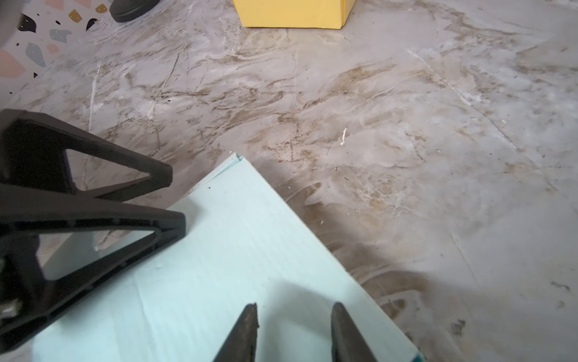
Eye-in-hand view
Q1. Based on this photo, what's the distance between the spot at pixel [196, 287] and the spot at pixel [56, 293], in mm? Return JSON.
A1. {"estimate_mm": 59}

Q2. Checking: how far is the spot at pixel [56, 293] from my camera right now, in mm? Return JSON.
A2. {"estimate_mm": 105}

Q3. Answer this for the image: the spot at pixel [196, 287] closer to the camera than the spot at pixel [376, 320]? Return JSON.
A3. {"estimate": false}

